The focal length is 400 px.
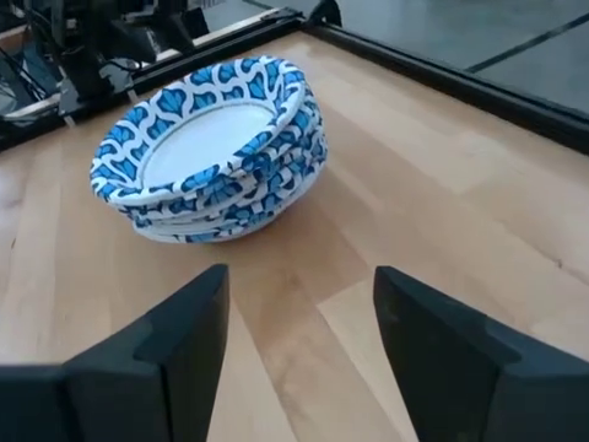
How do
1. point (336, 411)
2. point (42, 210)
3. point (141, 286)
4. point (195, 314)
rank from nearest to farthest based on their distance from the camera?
point (195, 314) < point (336, 411) < point (141, 286) < point (42, 210)

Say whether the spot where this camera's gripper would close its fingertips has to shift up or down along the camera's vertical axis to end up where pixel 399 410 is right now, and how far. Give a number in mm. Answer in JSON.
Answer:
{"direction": "down", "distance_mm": 79}

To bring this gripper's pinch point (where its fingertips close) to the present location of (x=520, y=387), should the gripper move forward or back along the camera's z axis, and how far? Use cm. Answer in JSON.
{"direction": "back", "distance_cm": 5.1}

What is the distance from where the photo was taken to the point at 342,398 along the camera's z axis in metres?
0.217

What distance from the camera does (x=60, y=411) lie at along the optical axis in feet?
0.111

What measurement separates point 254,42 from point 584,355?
0.620 metres

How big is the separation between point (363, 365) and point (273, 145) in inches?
5.66

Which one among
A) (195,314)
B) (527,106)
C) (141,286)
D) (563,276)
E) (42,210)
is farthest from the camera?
(42,210)

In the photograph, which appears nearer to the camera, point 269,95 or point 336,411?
point 336,411

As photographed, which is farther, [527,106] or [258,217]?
[527,106]

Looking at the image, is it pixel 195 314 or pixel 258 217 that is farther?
pixel 258 217

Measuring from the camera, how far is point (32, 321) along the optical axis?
12.06 inches

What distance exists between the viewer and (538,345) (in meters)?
0.069

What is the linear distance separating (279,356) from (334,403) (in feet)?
0.144

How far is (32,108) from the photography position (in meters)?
0.663

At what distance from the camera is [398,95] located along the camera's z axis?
1.459 ft

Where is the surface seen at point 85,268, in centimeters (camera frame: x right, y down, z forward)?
(-18.4, 4.2, 34.0)

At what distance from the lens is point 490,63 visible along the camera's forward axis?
91.46 inches

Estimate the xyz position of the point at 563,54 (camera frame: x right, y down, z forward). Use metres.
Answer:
(1.457, -0.902, 2.229)

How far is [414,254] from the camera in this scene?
27.9cm

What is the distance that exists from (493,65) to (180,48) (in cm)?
231.1

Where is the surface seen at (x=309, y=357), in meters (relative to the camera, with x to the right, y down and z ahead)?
(0.009, 0.082, 0.239)

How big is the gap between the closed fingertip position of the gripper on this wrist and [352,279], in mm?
170

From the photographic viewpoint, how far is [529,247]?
26.5 cm

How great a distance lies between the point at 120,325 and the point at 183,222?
94 mm

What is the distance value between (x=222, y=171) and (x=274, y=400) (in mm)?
136

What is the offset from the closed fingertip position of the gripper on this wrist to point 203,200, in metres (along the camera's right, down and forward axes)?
(-0.062, -0.032, 0.140)
